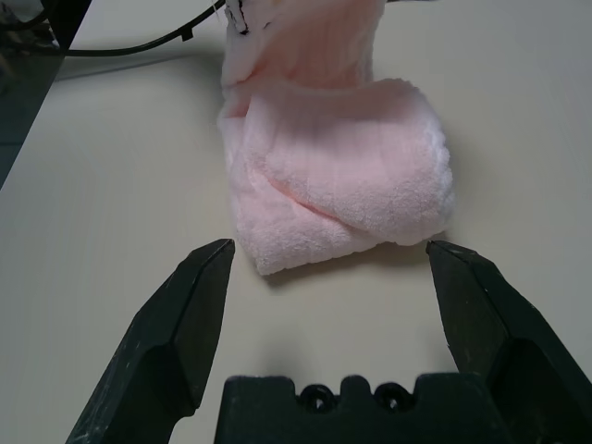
1. Is it the case that the spot at column 122, row 133 is closer to the camera than the spot at column 296, row 138? Return a boolean.
False
2. please estimate depth for the spot at column 441, row 65
A rough figure will do.
33 centimetres.
3. I'd like the distance from the camera to the spot at column 115, row 96. A rough figure will do.
28 centimetres.
4. is the spot at column 539, row 262 closer than 50 centimetres to the camera
Return a boolean.
True
5. Let me know the depth of the spot at column 318, row 165. A rough figure will do.
18 centimetres.
6. What is the distance between the camera and the spot at column 19, row 385? A rough figure will do.
15 centimetres.
